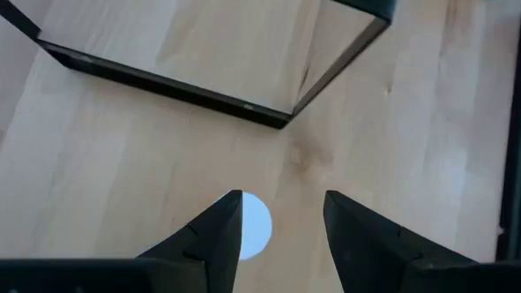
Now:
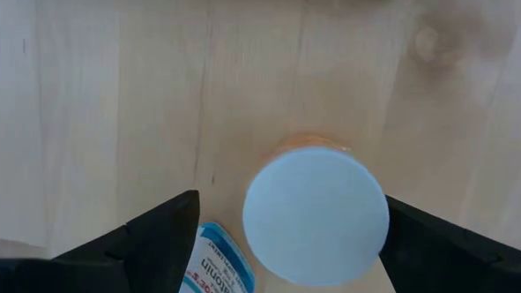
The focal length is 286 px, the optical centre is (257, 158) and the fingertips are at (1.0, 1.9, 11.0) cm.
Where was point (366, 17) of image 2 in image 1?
[267, 140]
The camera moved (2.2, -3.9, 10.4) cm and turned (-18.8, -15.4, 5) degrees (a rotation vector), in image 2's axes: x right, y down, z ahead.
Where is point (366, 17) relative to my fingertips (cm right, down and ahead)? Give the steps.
Same point in image 1: (267, 140)
Lens distortion: small
Without the rotation = (267, 140) rotated by (18.8, 15.4, -5) degrees = (345, 32)
Shift in x = 345 − 366 = -21 px
Pixels from centre = 345 − 257 = 88 px
Depth = (focal length × move right − pixels from centre × move ahead) / shift = (286 × 2.2 − 88 × 10.4) / (-21) = (629.2 − 915.2) / (-21) = -286 / (-21) = 13.6 cm
Right of the camera = (x − centre x) × depth / focal length = (366 − 257) × 13.6 / 286 = 5.2 cm
Down from the camera = (y − centre y) × depth / focal length = (17 − 158) × 13.6 / 286 = -6.7 cm
From the fingertips = (right, down, depth) − fingertips = (5.2, -6.7, 13.6) − (1.0, 1.9, 11.0) = (4.2, -8.6, 2.6) cm
Between the fingers? no
